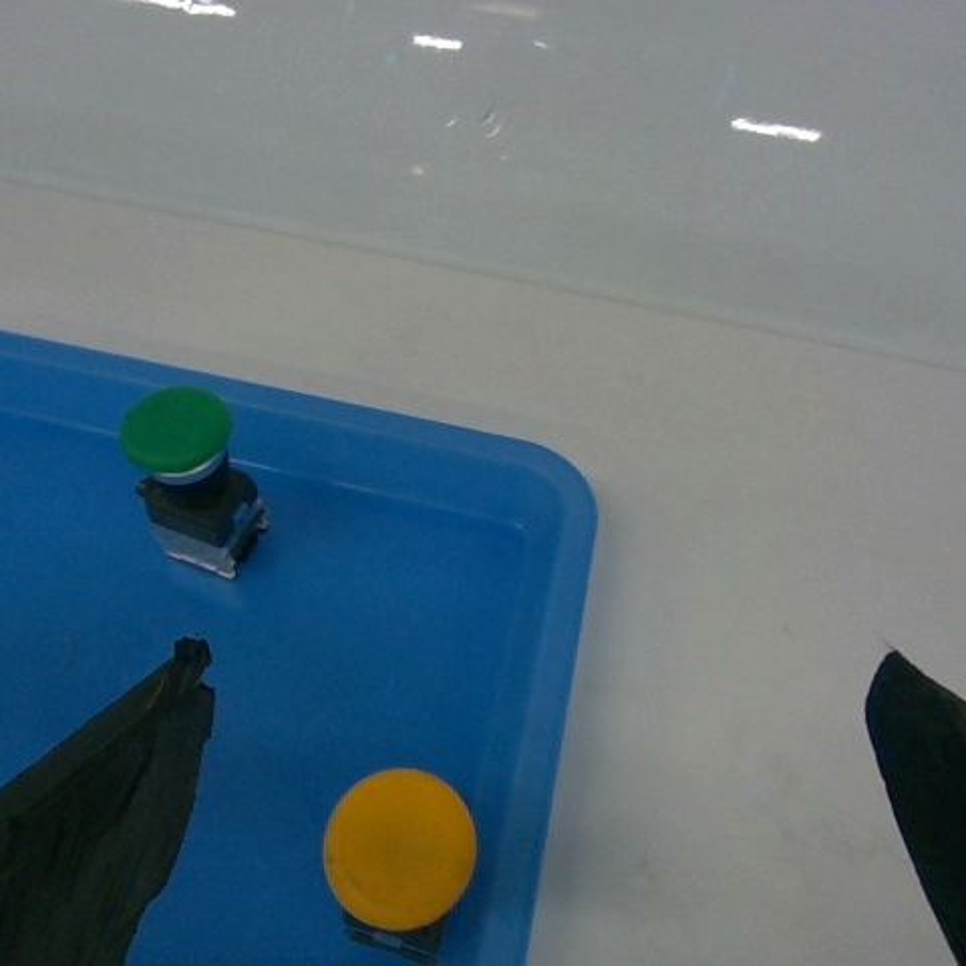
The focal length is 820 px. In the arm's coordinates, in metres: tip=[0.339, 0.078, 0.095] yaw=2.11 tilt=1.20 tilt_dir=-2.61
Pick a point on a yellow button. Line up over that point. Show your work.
Yellow button: at (397, 846)
Going straight down, the gripper lands at: (484, 948)
Offset right in the image ≈ -0.023 m
Offset up in the image ≈ 0.014 m
Image right, in the arm's axes = (cos(yaw), sin(yaw)) = (cos(2.11), sin(2.11)) = (-0.513, 0.858)
Image up, in the arm's axes = (-sin(yaw), cos(yaw)) = (-0.858, -0.513)
Move = offset right · image right + offset up · image up = -0.023 · (-0.513, 0.858) + 0.014 · (-0.858, -0.513) = (0.000, -0.027) m
Goal = tip + move = (0.339, 0.078) + (0.000, -0.027) = (0.339, 0.051) m
Distance to move = √(0.000² + (-0.027)²) = 0.027 m
Lined up to begin with (within 0.02 m)? 0.027 ≥ 0.02, so no
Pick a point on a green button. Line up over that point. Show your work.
Green button: at (178, 429)
Going straight down, the gripper lands at: (484, 948)
Offset right in the image ≈ -0.108 m
Offset up in the image ≈ 0.145 m
Image right, in the arm's axes = (cos(yaw), sin(yaw)) = (cos(2.11), sin(2.11)) = (-0.513, 0.858)
Image up, in the arm's axes = (-sin(yaw), cos(yaw)) = (-0.858, -0.513)
Move = offset right · image right + offset up · image up = -0.108 · (-0.513, 0.858) + 0.145 · (-0.858, -0.513) = (-0.069, -0.167) m
Goal = tip + move = (0.339, 0.078) + (-0.069, -0.167) = (0.270, -0.089) m
Distance to move = √((-0.069)² + (-0.167)²) = 0.181 m
Lined up to begin with (within 0.02 m)? 0.181 ≥ 0.02, so no
